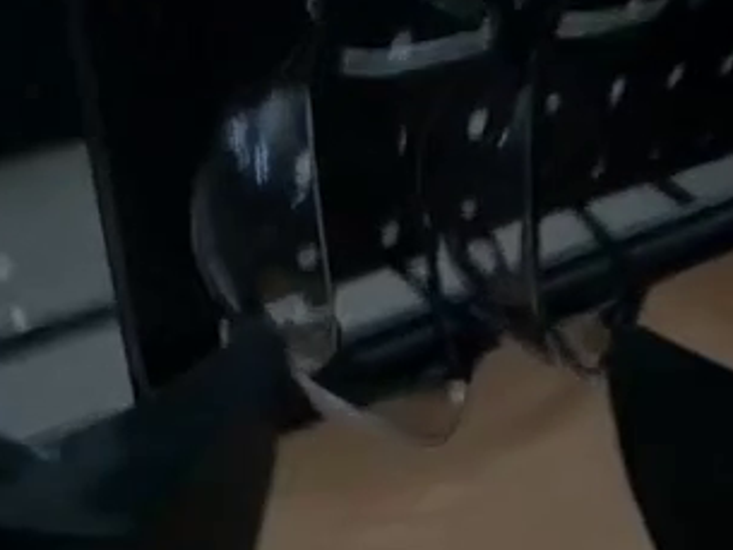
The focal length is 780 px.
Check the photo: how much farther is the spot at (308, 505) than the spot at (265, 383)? Approx. 16 cm
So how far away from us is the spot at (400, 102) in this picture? Approx. 23 cm
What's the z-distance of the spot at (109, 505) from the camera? Approx. 6 cm
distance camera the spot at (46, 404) Approx. 113 cm
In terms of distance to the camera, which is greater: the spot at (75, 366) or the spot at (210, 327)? The spot at (75, 366)
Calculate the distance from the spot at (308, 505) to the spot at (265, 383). Approx. 17 cm
